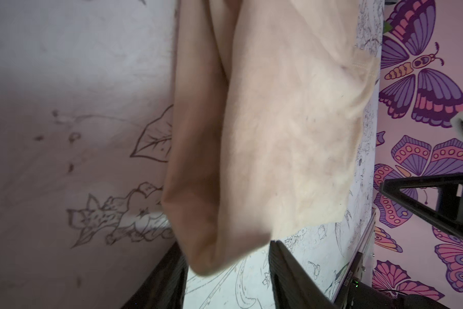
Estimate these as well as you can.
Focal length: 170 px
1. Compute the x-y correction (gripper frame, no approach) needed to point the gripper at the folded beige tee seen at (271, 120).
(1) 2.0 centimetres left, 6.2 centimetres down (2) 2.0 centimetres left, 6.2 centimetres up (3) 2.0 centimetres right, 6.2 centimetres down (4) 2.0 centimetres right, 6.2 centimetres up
4
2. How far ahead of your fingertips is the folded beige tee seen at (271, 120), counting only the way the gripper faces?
2.0 centimetres.
